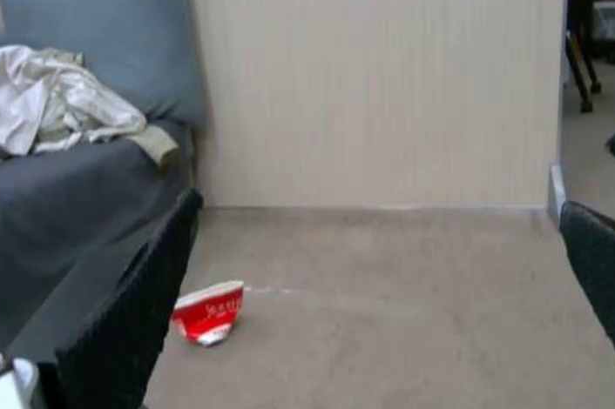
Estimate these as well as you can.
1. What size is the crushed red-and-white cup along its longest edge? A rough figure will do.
approximately 0.14 m
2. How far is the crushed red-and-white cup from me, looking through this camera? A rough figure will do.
approximately 0.91 m
